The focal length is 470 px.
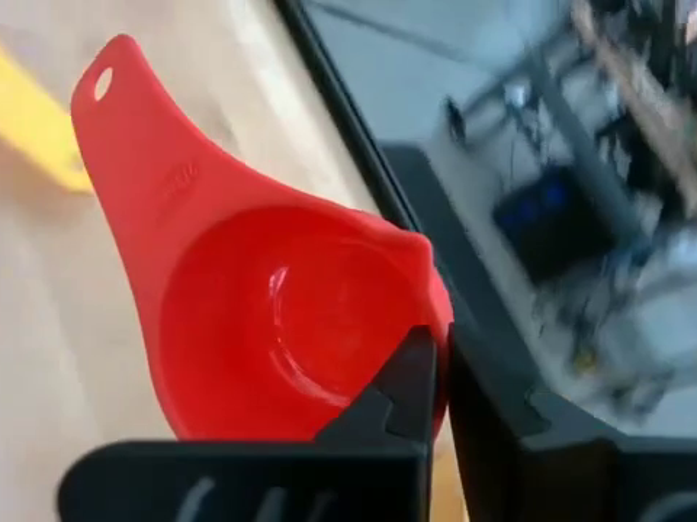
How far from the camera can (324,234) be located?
11.8cm

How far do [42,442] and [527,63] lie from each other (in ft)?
8.786

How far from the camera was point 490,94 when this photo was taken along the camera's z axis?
253.9 cm

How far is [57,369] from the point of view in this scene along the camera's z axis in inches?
8.39

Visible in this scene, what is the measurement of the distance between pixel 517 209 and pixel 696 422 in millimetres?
1801

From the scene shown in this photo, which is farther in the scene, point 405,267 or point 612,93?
point 612,93

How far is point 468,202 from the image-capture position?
230.7cm

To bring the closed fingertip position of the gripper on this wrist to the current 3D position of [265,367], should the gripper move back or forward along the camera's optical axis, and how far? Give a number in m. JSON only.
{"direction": "forward", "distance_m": 0.025}

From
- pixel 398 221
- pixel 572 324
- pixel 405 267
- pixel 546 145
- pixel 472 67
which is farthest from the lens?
pixel 472 67

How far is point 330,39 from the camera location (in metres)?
2.173

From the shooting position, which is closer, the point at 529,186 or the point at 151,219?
the point at 151,219

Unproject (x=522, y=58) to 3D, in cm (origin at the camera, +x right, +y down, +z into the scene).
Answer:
(91.8, -107.1, 241.2)

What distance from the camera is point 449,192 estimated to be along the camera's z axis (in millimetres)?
2233

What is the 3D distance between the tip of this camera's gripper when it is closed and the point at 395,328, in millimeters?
17

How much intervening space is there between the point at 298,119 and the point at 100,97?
11.05 inches

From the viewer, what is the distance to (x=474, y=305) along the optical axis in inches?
74.98

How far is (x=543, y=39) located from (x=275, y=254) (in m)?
2.666

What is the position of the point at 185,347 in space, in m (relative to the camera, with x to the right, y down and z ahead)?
(-0.041, 0.022, 0.123)

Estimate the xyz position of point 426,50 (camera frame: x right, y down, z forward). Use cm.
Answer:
(47.9, -129.4, 285.0)

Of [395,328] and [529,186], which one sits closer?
[395,328]

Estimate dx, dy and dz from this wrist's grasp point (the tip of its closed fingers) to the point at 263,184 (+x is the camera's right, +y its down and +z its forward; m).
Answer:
(-0.039, -0.036, 0.000)

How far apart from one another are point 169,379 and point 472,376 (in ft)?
0.257

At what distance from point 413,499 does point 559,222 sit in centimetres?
237.2

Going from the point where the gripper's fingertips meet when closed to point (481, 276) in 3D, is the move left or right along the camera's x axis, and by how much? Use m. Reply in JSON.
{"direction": "right", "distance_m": 0.575}

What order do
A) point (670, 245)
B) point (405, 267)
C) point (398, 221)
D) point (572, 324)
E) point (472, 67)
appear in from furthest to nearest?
point (472, 67), point (572, 324), point (670, 245), point (398, 221), point (405, 267)

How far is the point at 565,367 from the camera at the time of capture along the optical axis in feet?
7.093

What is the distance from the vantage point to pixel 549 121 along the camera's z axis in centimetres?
253.5
